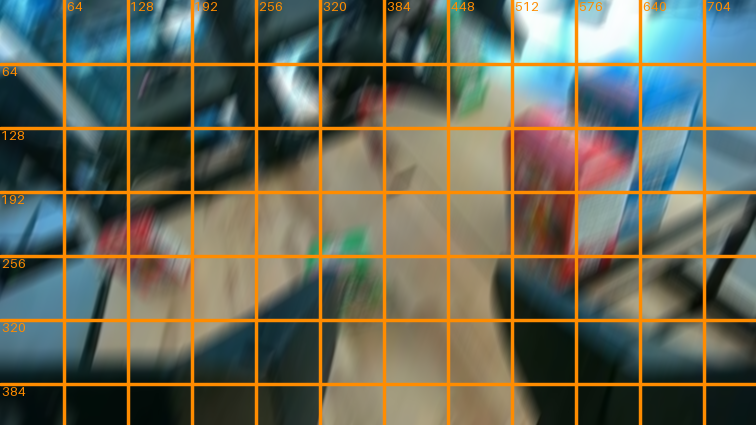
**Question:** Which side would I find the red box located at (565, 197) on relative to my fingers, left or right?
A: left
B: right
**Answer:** B

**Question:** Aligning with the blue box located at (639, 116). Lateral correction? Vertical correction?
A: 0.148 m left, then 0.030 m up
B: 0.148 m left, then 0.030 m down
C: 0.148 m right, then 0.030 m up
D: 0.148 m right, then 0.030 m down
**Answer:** C

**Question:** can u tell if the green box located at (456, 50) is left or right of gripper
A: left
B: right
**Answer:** B

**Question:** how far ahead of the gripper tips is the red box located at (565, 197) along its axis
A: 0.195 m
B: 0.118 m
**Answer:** B

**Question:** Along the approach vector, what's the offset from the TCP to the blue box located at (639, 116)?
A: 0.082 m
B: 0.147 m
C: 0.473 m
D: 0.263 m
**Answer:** B

